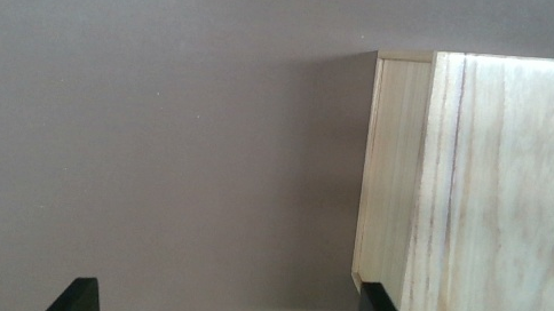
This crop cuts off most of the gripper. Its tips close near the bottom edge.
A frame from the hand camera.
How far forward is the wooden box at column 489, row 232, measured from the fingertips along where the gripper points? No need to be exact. 29 centimeters
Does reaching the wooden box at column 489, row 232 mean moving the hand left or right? right
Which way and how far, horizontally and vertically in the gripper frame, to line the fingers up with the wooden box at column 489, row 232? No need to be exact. right: 25 centimeters; down: 6 centimeters
